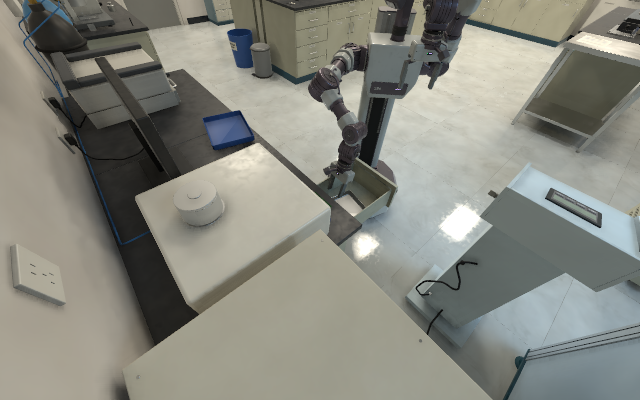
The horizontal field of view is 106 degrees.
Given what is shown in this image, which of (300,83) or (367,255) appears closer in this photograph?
(367,255)

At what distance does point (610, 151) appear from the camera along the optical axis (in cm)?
255.9

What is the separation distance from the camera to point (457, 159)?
7.851 ft

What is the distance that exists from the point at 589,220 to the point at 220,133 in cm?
143.6

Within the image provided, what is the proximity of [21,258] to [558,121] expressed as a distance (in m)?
3.768

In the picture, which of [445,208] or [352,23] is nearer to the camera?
[445,208]

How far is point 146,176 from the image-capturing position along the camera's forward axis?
100.5 centimetres

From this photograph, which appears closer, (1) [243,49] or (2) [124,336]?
(2) [124,336]

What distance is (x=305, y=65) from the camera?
316.7 cm

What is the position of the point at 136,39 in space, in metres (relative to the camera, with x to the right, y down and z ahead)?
(-1.574, -1.377, 2.081)

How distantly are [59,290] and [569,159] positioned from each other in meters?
3.638

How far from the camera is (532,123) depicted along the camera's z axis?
2867 millimetres

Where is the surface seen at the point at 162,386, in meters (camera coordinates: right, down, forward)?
(-0.260, 0.308, 0.400)

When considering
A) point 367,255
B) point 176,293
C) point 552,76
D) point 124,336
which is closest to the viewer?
point 124,336

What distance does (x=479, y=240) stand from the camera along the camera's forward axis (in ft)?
3.140

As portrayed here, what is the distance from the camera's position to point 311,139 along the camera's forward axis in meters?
2.527

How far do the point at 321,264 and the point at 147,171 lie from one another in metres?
0.908

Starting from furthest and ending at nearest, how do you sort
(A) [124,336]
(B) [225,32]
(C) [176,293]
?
(B) [225,32]
(C) [176,293]
(A) [124,336]

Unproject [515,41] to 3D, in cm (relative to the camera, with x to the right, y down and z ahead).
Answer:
(388.3, -314.8, 481.8)

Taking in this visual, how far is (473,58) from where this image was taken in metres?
4.154

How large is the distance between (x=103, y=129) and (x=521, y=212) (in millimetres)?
1808

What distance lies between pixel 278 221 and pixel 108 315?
421 millimetres

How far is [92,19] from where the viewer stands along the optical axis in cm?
199.0
